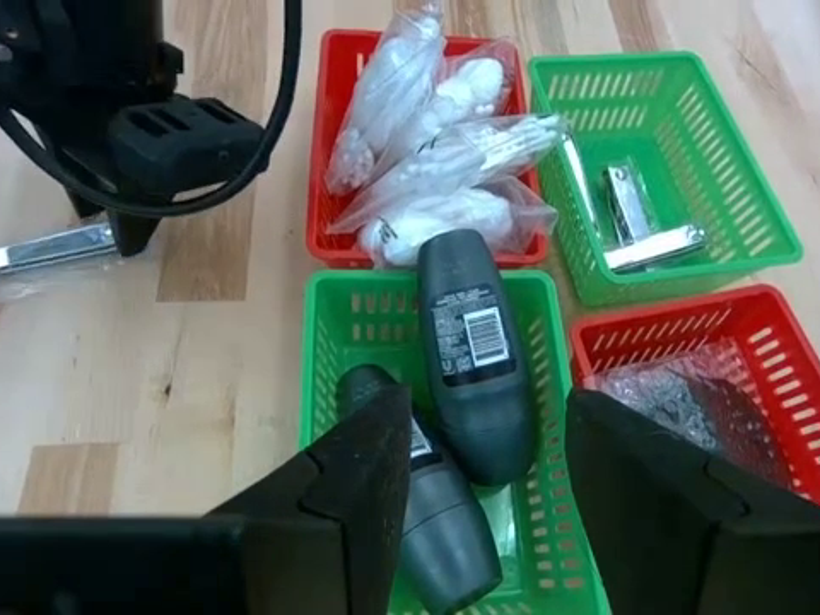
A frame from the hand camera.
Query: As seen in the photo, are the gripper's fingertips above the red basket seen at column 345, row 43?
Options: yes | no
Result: no
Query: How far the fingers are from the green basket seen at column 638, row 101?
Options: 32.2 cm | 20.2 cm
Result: 32.2 cm
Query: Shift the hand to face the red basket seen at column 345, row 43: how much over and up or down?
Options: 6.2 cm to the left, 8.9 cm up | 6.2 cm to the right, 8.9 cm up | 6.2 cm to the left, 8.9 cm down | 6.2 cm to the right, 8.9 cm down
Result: 6.2 cm to the left, 8.9 cm up
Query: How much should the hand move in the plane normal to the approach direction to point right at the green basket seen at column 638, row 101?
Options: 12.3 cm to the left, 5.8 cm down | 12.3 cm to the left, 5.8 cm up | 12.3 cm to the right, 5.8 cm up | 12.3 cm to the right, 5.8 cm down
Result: 12.3 cm to the right, 5.8 cm up
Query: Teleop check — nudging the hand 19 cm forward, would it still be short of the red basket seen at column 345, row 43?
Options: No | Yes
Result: Yes
